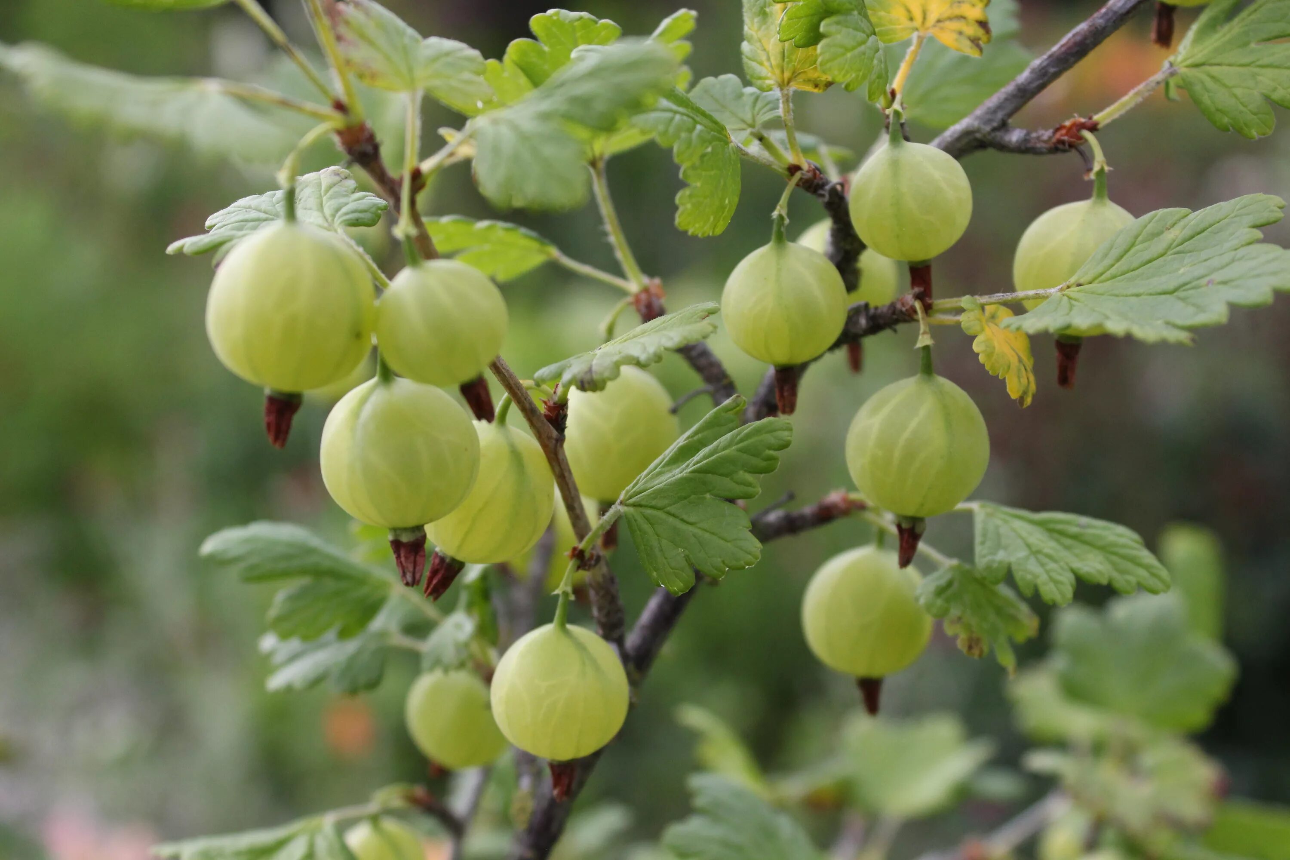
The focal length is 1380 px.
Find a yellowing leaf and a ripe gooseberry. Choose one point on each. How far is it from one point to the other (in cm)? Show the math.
Yellowing leaf: pixel (1001, 348), depth ≈ 14.2 cm
Ripe gooseberry: pixel (919, 447), depth ≈ 14.7 cm
Gap across the image ≈ 1.3 cm
Depth gap = 14.7 - 14.2 = 0.5 cm
Total distance = √(gap across the image² + depth gap²) = √(1.3² + 0.5²) = 1.4 cm
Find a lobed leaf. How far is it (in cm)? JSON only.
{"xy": [311, 209], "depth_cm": 14.8}
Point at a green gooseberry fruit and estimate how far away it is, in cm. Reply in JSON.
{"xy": [290, 308], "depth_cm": 12.3}
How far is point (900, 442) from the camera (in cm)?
14.8
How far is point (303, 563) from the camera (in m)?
0.19
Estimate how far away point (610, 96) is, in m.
0.12
